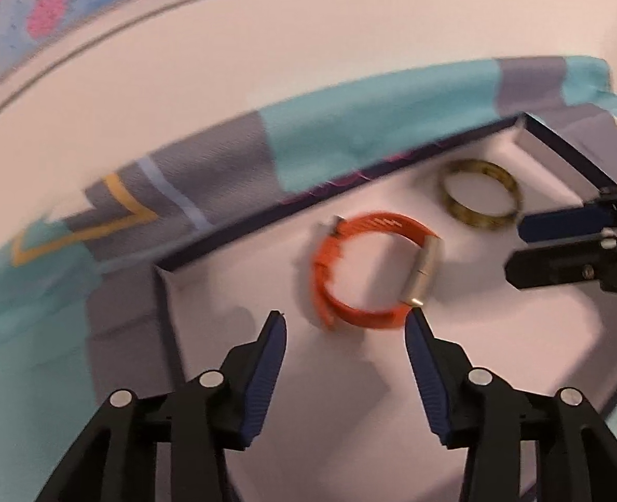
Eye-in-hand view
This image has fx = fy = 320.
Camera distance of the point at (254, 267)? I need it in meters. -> 0.183
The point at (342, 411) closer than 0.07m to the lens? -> no
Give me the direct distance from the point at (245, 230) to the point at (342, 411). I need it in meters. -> 0.107
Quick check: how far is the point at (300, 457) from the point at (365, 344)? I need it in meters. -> 0.064
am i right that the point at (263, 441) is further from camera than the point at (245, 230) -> no
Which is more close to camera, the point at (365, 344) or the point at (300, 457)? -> point at (300, 457)
